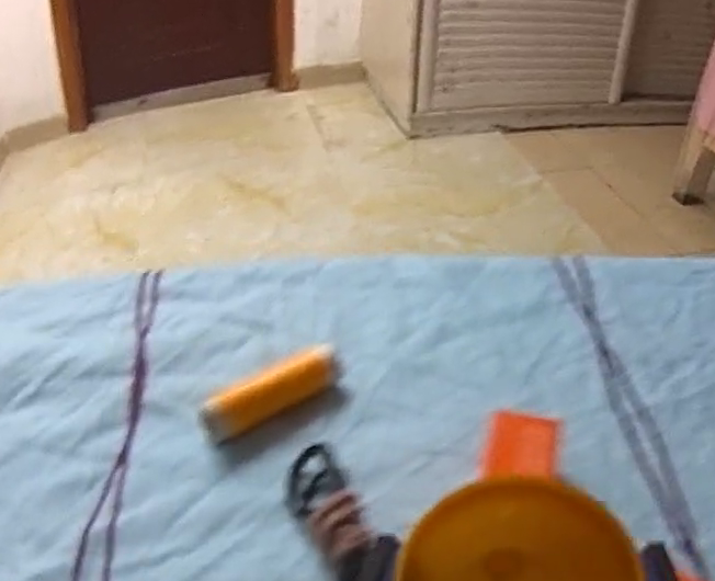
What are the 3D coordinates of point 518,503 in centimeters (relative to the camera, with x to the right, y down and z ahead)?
(2.4, 3.3, 9.9)

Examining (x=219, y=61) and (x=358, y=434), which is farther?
(x=219, y=61)

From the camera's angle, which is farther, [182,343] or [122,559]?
[182,343]

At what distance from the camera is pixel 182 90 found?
100.06 inches

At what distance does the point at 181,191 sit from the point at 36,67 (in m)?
0.96

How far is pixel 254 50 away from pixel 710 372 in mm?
2525

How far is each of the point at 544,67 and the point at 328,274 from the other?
6.833 feet

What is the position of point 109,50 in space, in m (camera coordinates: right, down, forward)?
(-0.982, -0.927, 2.365)

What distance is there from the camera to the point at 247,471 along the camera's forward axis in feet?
0.78

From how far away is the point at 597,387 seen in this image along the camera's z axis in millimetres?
264

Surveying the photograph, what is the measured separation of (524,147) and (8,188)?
5.821ft

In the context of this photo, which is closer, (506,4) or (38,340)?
(38,340)

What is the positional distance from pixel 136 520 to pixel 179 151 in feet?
7.00

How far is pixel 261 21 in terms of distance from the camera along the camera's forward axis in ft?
8.07

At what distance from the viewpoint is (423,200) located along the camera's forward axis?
1.89m

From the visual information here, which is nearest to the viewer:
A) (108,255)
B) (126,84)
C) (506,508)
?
(506,508)

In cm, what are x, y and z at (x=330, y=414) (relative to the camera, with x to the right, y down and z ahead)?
(-1.1, 4.7, 25.7)

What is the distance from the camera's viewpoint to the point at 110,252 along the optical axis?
1.76 m

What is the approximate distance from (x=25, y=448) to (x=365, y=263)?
0.587ft

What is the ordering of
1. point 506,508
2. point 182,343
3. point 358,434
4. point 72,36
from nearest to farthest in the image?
point 506,508
point 358,434
point 182,343
point 72,36

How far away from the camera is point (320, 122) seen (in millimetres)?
2339

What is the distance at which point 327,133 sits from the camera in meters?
2.26

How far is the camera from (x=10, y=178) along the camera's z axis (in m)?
2.20
